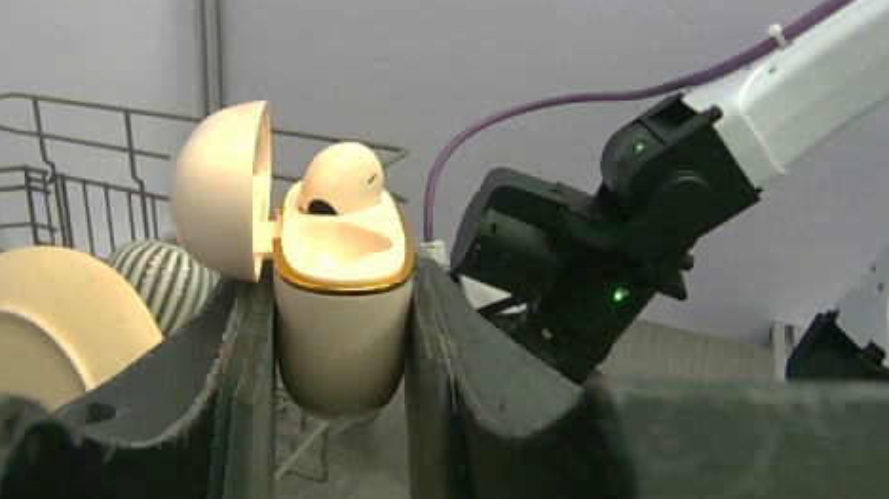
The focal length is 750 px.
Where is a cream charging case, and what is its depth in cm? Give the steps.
Position in the image: (344, 266)
Edge pixels: (211, 116), (399, 376)
Span in the image = √((399 − 211)² + (376 − 116)²) = 321 px
Physical span ≈ 5.2 cm
Depth = focal length × physical span ÷ span in the image = 750 × 5.2 ÷ 321 = 12.1 cm
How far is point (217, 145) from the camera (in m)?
0.114
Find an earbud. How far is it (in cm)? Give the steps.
Position in the image: (344, 181)
Edge pixels: (304, 178), (382, 178)
Span in the image = 382 − 304 = 78 px
Physical span ≈ 1.4 cm
Depth = focal length × physical span ÷ span in the image = 750 × 1.4 ÷ 78 = 13.5 cm
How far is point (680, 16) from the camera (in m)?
0.742
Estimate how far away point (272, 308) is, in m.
0.115
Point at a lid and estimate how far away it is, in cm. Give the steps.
Position in the image: (221, 171)
Edge pixels: (220, 110), (220, 272)
Span in the image = 272 − 110 = 162 px
Physical span ≈ 2.6 cm
Depth = focal length × physical span ÷ span in the image = 750 × 2.6 ÷ 162 = 12.0 cm
